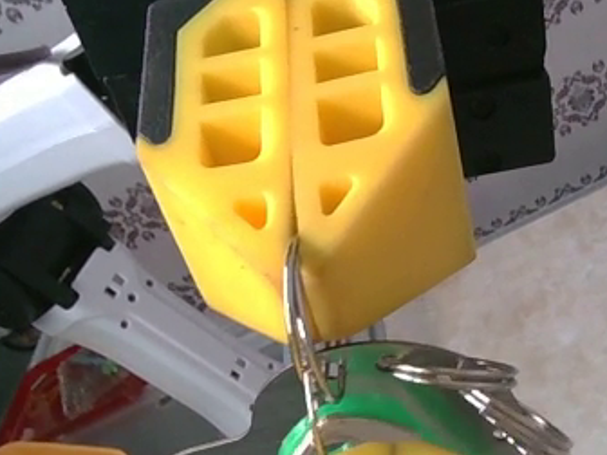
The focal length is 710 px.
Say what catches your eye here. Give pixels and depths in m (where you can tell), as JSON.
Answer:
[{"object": "green tag", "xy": [378, 389], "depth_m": 0.104}, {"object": "keyring", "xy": [293, 293]}]

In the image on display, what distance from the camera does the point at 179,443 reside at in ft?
2.74

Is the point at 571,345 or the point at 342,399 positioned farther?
the point at 571,345

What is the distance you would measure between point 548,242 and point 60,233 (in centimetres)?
49.4

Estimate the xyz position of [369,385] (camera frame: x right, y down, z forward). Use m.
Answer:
(0.010, 0.023, 0.104)

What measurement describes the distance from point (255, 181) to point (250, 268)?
1.3cm

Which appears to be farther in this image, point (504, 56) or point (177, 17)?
point (504, 56)

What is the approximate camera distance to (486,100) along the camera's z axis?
16.3 cm

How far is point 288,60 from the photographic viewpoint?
0.12 metres

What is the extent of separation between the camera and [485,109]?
164mm

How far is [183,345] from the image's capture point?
1.655 feet

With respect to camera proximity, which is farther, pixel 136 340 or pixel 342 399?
pixel 136 340

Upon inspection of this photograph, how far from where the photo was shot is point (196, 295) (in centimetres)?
91.1

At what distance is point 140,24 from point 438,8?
0.07 metres

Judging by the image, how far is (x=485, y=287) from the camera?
74.3 centimetres

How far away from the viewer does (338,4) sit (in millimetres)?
124

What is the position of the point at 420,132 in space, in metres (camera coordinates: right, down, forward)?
(0.017, -0.014, 0.103)

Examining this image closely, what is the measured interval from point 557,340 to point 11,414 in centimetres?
78.5
